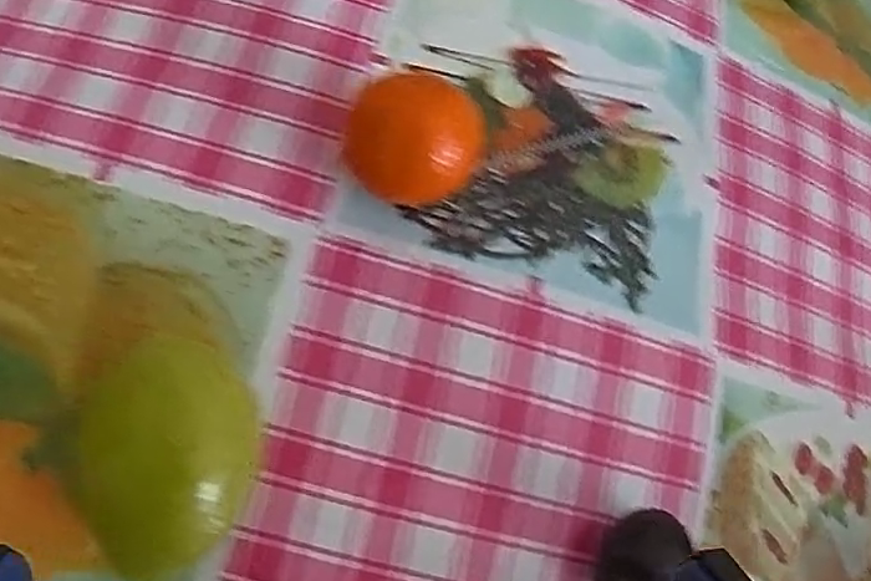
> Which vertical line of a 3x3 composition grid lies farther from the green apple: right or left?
right
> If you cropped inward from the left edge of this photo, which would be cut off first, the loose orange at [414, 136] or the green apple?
the green apple
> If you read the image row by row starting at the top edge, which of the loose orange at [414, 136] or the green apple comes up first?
the loose orange
